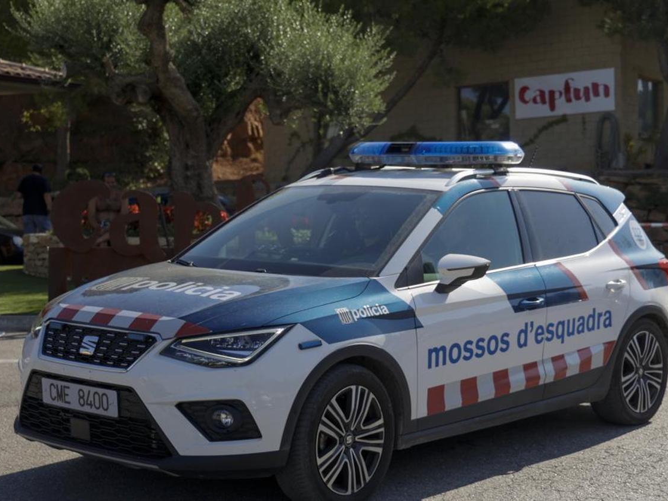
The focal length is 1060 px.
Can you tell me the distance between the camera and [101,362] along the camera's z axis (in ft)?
15.8

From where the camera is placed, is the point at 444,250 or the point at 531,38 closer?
the point at 444,250

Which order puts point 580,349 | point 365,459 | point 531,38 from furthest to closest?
point 531,38 > point 580,349 > point 365,459

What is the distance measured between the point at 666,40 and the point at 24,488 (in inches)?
815

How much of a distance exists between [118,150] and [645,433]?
33.4 m

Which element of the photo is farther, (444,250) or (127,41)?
(127,41)

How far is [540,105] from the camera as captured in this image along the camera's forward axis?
86.7 feet

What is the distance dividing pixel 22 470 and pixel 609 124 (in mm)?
21734

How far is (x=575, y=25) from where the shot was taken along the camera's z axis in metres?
25.7

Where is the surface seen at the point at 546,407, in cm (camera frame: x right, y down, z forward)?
(124, 92, 618)

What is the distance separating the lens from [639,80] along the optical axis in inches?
1058

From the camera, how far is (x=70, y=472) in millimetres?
5753

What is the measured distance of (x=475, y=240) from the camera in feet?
19.6

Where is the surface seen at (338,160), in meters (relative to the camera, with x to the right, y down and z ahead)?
(0.12, -2.51, 29.56)

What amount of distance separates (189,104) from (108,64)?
4.94 feet

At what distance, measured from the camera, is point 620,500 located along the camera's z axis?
536cm

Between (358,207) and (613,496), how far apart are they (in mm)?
2066

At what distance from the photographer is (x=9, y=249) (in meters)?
19.7

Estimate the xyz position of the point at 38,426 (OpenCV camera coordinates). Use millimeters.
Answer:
(-1437, 854, 5159)

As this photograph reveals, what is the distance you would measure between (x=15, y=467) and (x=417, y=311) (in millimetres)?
2420

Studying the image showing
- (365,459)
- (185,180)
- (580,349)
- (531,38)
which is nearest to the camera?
(365,459)

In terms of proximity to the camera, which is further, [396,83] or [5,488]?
[396,83]

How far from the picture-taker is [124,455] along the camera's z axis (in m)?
4.81
